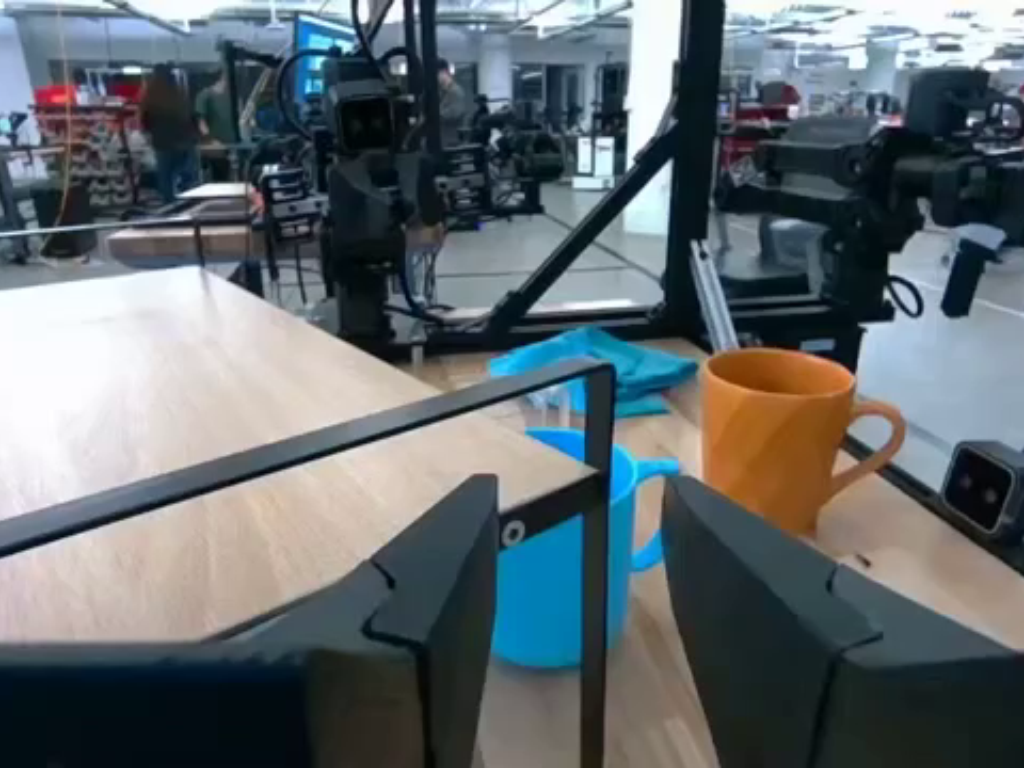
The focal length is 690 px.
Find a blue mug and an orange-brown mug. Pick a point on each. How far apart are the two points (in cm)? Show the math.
Blue mug: at (536, 632), depth ≈ 30.7 cm
Orange-brown mug: at (784, 408), depth ≈ 39.6 cm
Difference across the image ≈ 17.3 cm
Depth difference = 39.6 - 30.7 = 8.9 cm
Total distance = √(difference across the image² + depth difference²) = √(17.3² + 8.9²) = 19.5 cm
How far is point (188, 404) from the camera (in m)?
0.252
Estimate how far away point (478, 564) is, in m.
0.080
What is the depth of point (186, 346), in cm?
31.5
